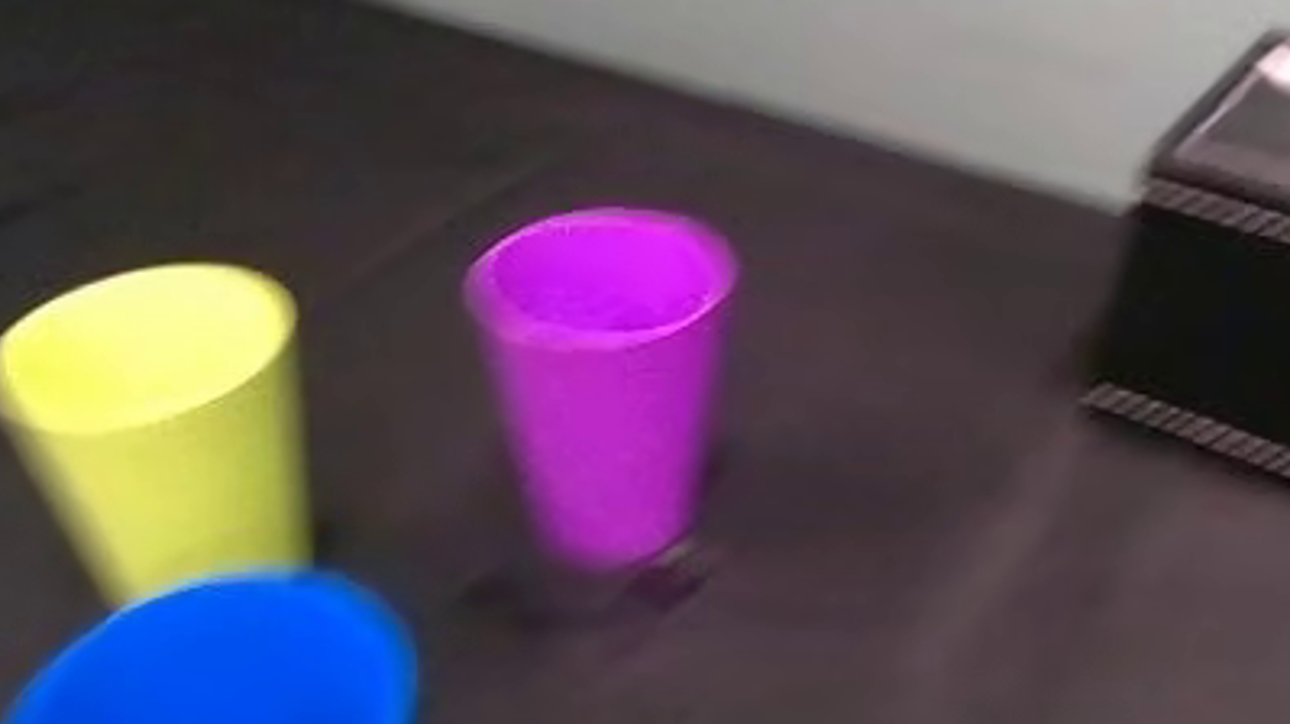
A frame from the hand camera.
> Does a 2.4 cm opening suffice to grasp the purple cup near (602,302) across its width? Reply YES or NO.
NO
